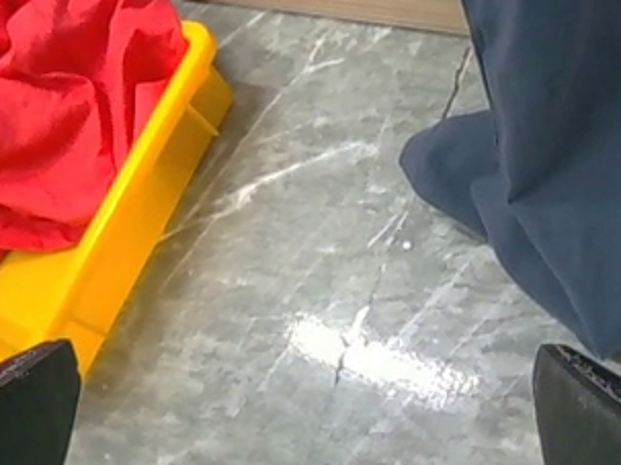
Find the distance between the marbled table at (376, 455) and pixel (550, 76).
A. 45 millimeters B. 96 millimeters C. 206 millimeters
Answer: C
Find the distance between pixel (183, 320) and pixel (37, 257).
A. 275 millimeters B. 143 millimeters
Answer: B
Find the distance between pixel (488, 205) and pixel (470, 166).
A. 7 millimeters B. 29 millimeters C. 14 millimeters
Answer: B
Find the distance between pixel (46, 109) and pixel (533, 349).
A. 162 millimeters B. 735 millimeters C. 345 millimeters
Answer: C
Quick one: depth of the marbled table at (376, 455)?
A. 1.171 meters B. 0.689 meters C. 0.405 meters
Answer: C
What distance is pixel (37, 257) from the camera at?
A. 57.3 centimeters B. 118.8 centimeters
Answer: A
